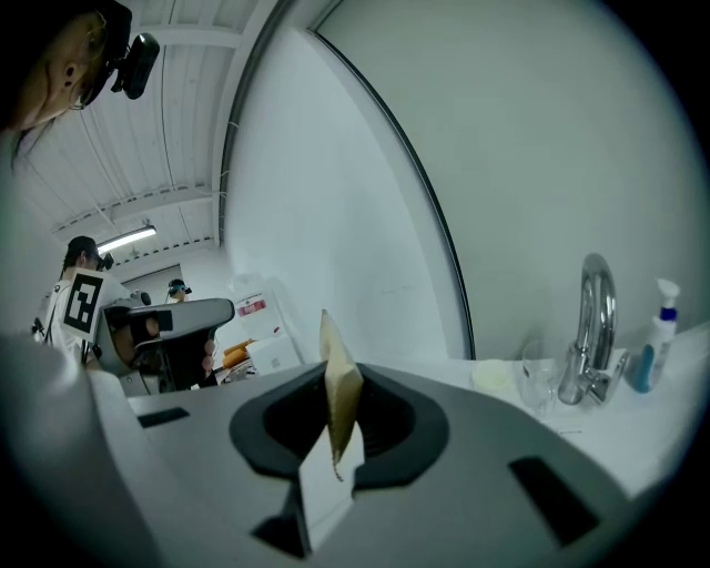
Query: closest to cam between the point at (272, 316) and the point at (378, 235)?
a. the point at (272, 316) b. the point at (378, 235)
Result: b
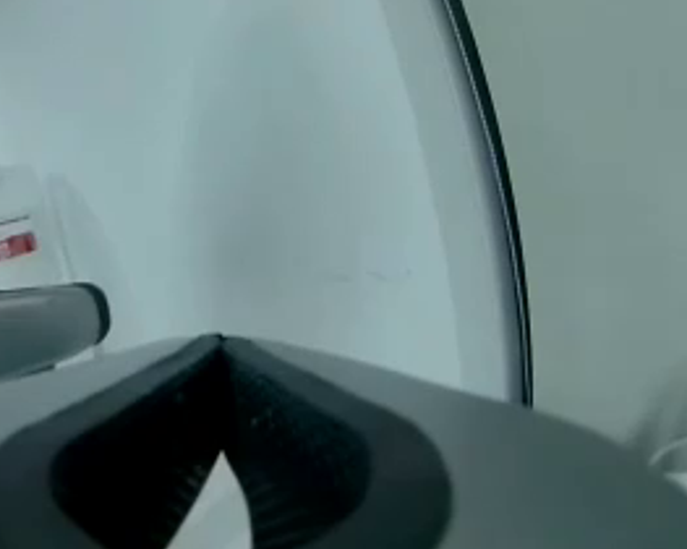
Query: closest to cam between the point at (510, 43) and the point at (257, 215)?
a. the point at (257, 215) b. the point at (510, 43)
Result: b
